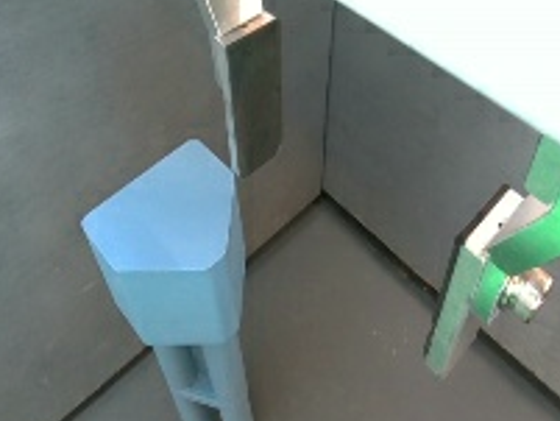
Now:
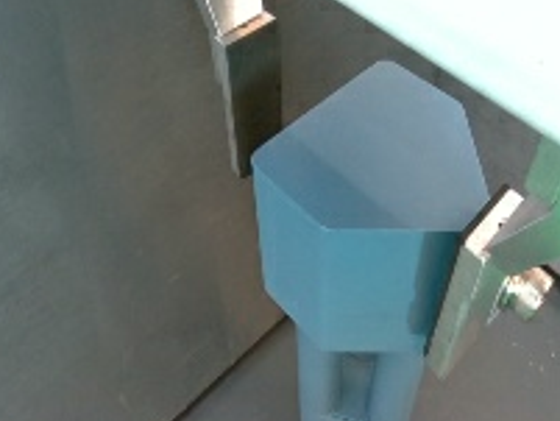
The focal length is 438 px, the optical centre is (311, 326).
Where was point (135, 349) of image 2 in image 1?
[55, 343]
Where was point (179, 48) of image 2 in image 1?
[87, 112]
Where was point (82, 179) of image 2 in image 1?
[9, 216]
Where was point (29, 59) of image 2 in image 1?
out of view
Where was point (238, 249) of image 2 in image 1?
hidden
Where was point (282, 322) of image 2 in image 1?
hidden
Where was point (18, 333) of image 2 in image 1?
out of view
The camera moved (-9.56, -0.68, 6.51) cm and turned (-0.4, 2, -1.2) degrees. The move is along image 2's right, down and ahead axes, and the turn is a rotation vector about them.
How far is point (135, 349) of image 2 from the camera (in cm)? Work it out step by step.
Same point in image 1: (55, 343)
Lens distortion: small
With the camera's turn undone = (55, 343) rotated by (0.4, -2, 1.2) degrees = (34, 335)
Shift in x = 34 - 135 = -101 px
Pixels from centre = 34 - 311 = -277 px
Depth = (focal length * move right - pixels from centre * move ahead) / shift = (438 * (-9.56) - (-277) * 6.51) / (-101) = (-4187.28 - (-1803.27)) / (-101) = -2384.01 / (-101) = 23.6 cm
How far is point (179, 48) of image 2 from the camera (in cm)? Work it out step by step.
Same point in image 1: (87, 112)
Lens distortion: small, but non-square pixels can throw off triangulation
Estimated depth ~ 23.5 cm
